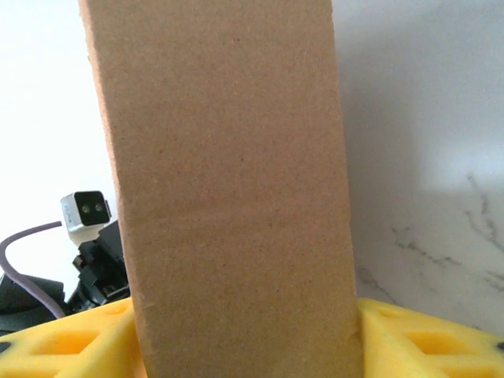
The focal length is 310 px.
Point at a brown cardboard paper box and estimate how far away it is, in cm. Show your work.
Pixel: (217, 90)
Edges: (118, 197), (346, 177)
Size in the image = √((346 - 118)² + (197 - 177)²) = 229 px
True size ≈ 5.1 cm
Depth = focal length · true size / size in the image = 310 · 5.1 / 229 = 6.9 cm
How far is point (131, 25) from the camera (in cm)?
6.1
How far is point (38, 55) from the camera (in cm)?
61.9
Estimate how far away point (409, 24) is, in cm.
8.9
